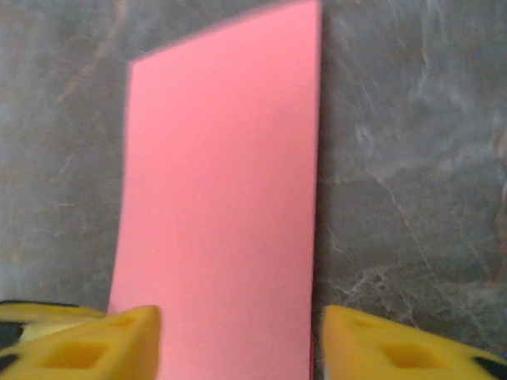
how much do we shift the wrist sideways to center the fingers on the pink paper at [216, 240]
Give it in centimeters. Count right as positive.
-1.1
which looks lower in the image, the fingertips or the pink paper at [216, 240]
the fingertips
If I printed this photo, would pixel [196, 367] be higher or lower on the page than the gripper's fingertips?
lower
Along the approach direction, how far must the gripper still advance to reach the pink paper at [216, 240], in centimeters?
4.6
